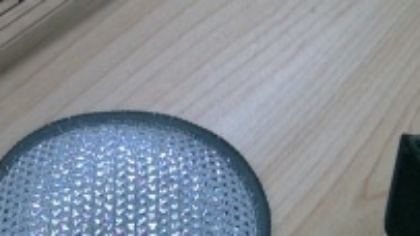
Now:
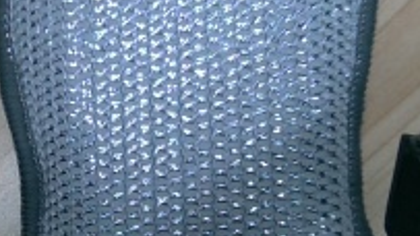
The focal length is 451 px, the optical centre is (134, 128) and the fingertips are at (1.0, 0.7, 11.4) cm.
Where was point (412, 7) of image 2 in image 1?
[301, 231]
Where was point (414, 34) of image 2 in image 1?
out of view
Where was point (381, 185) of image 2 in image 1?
out of view
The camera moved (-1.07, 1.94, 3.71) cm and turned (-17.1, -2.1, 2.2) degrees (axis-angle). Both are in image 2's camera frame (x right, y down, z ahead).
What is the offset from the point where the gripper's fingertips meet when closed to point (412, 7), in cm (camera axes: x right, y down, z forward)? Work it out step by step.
In image 1: (301, 231)
Lens distortion: small
Without the rotation = (301, 231) rotated by (17.1, 2.1, -2.2) degrees = (318, 88)
Parallax in x = 318 − 412 = -94 px
Pixels from centre = 318 − 134 = 184 px
Depth = (focal length × move right − pixels from centre × move ahead) ÷ parallax = (451 × (-1.07) − 184 × 3.71) ÷ (-94) = (-482.57 − 682.64) ÷ (-94) = -1165.21 ÷ (-94) = 12.4 cm
Right of the camera = (x − centre x) × depth ÷ focal length = (412 − 134) × 12.4 ÷ 451 = 7.6 cm
Down from the camera = (y − centre y) × depth ÷ focal length = (7 − 128) × 12.4 ÷ 451 = -3.3 cm
From the fingertips = (right, down, depth) − fingertips = (7.6, -3.3, 12.4) − (1.0, 0.7, 11.4) = (6.6, -4.0, 1.0) cm
Between the fingers? no
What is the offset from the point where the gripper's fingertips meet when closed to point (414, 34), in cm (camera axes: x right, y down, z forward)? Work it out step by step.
In image 1: out of view, so can't triangulate
Depth ≈ 12.1 cm
Right of the camera = (x − centre x) × depth ÷ focal length = (414 − 134) × 12.1 ÷ 451 = 7.5 cm
Down from the camera = (y − centre y) × depth ÷ focal length = (34 − 128) × 12.1 ÷ 451 = -2.5 cm
From the fingertips = (right, down, depth) − fingertips = (7.5, -2.5, 12.1) − (1.0, 0.7, 11.4) = (6.5, -3.2, 0.7) cm
Between the fingers? no
